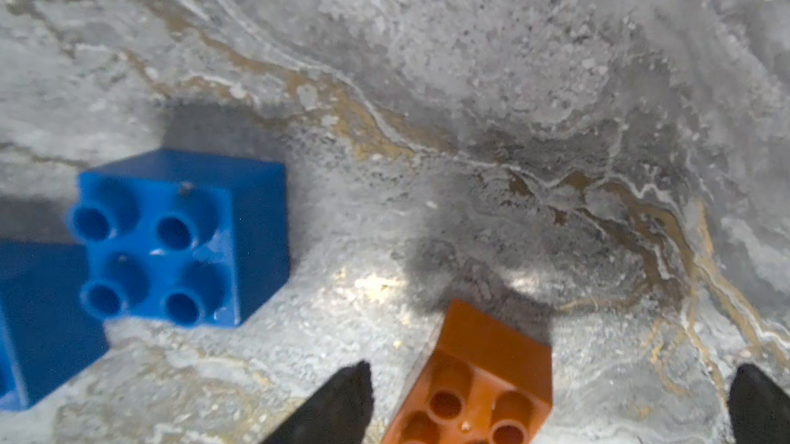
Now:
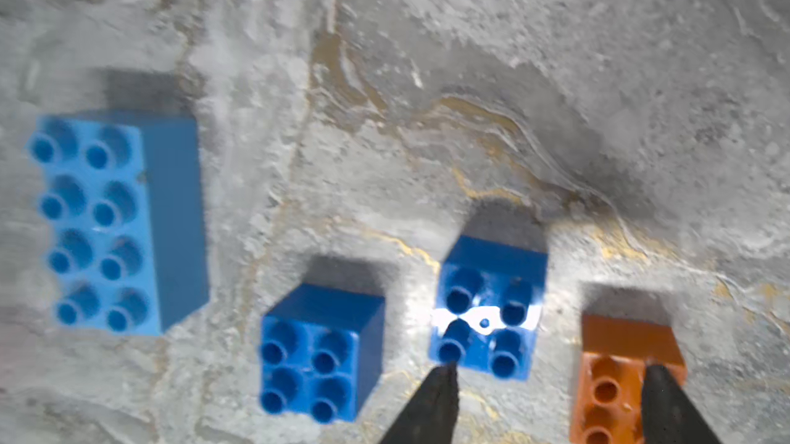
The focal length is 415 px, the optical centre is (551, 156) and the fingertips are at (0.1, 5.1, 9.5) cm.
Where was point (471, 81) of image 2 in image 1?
out of view
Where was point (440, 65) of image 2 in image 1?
out of view
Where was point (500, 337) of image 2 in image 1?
[188, 273]
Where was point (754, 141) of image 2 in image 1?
out of view
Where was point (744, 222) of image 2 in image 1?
[530, 90]
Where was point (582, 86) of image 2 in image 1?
out of view
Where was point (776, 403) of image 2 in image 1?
[611, 325]
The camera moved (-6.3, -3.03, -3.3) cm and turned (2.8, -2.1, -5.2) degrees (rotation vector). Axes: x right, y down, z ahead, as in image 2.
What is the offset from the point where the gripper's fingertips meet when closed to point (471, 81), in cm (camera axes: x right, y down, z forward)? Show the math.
Match in image 1: out of view, so can't triangulate
Depth by eye ~ 13.1 cm
Right of the camera ~ -2.5 cm
Down from the camera ~ -2.2 cm
From the fingertips = (right, down, depth) - fingertips = (-2.5, -2.2, 13.1) - (0.1, 5.1, 9.5) = (-2.6, -7.3, 3.6) cm
Is that point where the fingertips would close? no
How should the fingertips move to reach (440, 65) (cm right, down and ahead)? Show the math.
Match in image 1: out of view, so can't triangulate
Depth by eye ~ 13.0 cm
Right of the camera ~ -3.5 cm
Down from the camera ~ -2.7 cm
From the fingertips = (right, down, depth) - fingertips = (-3.5, -2.7, 13.0) - (0.1, 5.1, 9.5) = (-3.6, -7.8, 3.5) cm
Is that point where the fingertips would close? no
